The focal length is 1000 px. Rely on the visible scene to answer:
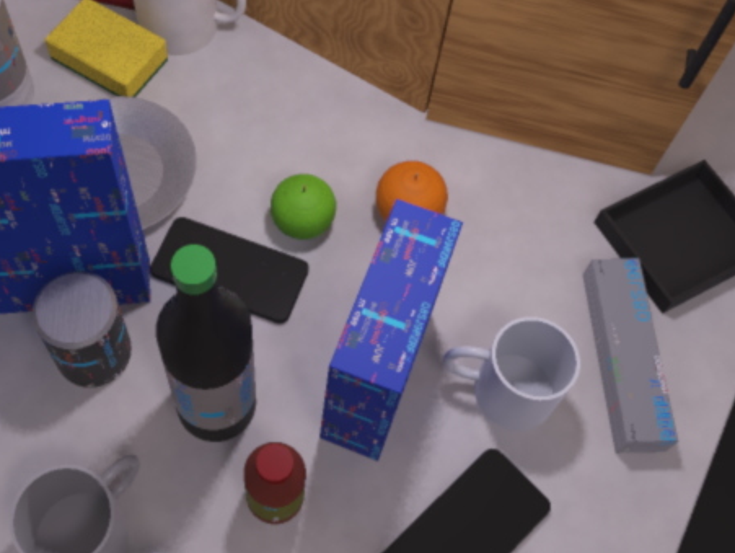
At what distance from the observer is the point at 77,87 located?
1088mm

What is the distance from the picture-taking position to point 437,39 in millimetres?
994

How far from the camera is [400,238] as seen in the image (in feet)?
2.687

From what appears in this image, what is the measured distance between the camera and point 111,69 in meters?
1.058

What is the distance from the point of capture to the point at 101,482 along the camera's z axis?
0.818 m

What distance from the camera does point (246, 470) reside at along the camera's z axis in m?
0.841

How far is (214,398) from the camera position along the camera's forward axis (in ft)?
2.691

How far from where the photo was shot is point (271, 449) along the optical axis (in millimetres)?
821
